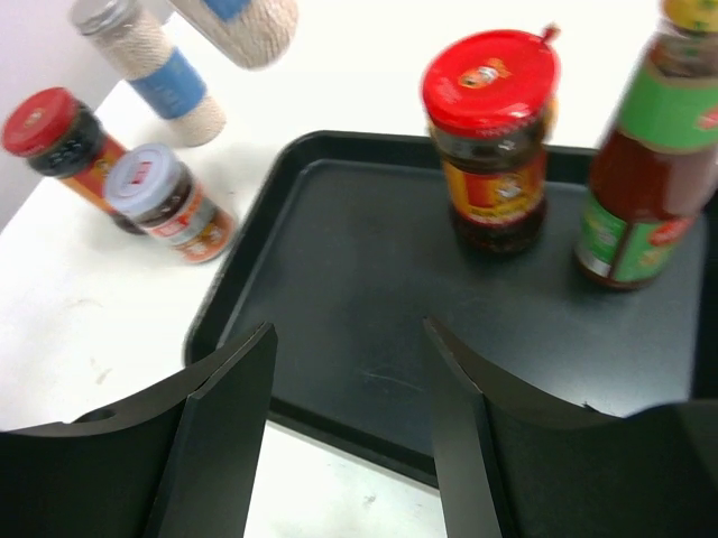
Along the approach direction, how far is the white-lidded jar at (126, 33) past the fingertips? Give it in mm. A rough figure will do. Reply in plain English. The remaining forward travel before the fingers are even with the white-lidded jar at (126, 33) is 312 millimetres.
what's the side-to-side gap from the fingers to the red-lidded dark jar at (489, 86)
Give it in mm. A rough figure will do. Reply in plain English. The arm's lateral step to align the jaws with the red-lidded dark jar at (489, 86) is 66 millimetres to the right.
In order to align with the white-lidded jar at (126, 33), should the arm translate left or right? Reply in plain English. Measured against the claw, the white-lidded jar at (126, 33) lies left.
Project the fingertip-to-black tray at (348, 252) vector onto the approach axis: how long is it? Give it in mm. A rough figure will do. Reply in plain English. The along-axis distance from the fingertips to the black tray at (348, 252) works out to 160 millimetres.
